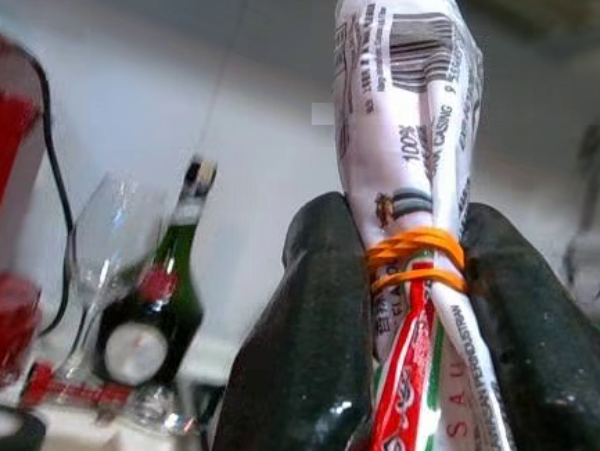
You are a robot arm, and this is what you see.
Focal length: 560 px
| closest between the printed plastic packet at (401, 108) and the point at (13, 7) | the printed plastic packet at (401, 108) |
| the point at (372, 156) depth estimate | 84 millimeters |
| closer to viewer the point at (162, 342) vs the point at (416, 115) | the point at (416, 115) |
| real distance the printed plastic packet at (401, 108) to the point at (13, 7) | 615 millimeters |
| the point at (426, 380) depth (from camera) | 65 millimeters |
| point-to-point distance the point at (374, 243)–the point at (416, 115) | 23 millimeters |
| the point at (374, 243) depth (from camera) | 77 millimeters |
